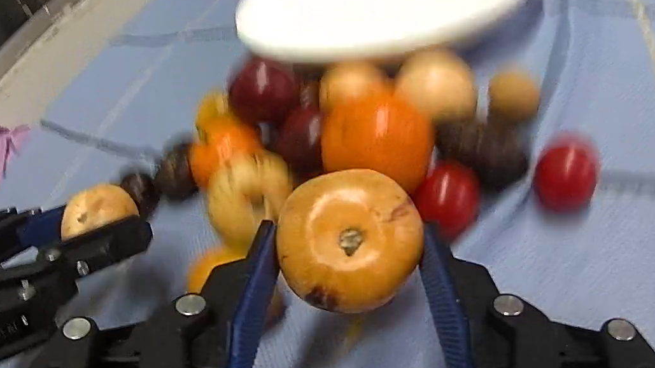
(1) will need to grip the yellow-orange round fruit seen at [348, 231], how wide is it
Reply in plain English.
Solution: The yellow-orange round fruit seen at [348, 231] has a width of 1.6 in.
(2) Measure the small brown kiwi-like fruit seen at [139, 185] to the yellow-orange round fruit seen at [348, 231], straight line. Reply in plain English.
Solution: In the real scene, the small brown kiwi-like fruit seen at [139, 185] and the yellow-orange round fruit seen at [348, 231] are separated by 7.1 in, point to point.
(3) For this image, determine the depth of the small brown kiwi-like fruit seen at [139, 185]. Reply in plain English.
Solution: The picture puts the small brown kiwi-like fruit seen at [139, 185] at a depth of 8.8 in.
